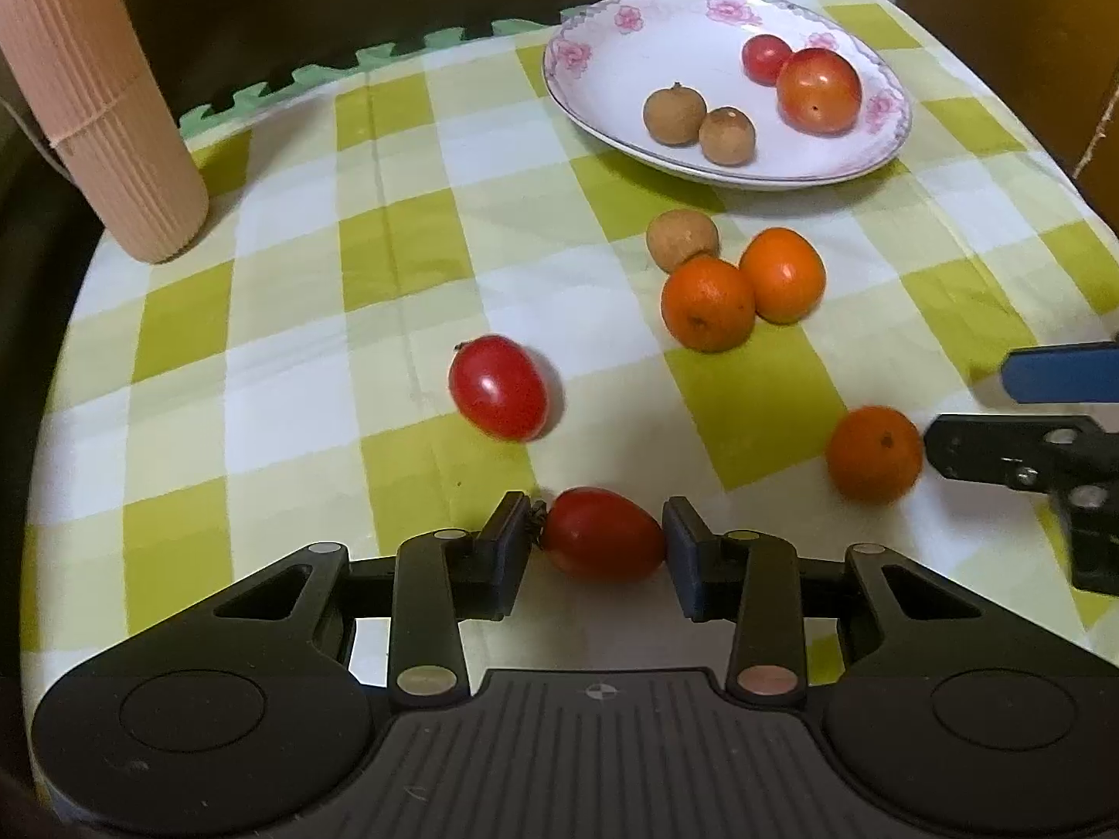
Give the depth of the plate relative to the camera. Report lengths in millimetres. Answer: around 292 mm
Jaw opening for the cherry tomato seen at 496,386? Report lengths in millimetres. Answer: around 28 mm
From this vantage point, how far off is the larger tomato seen at 818,86? Report lengths in millimetres. Answer: around 235 mm
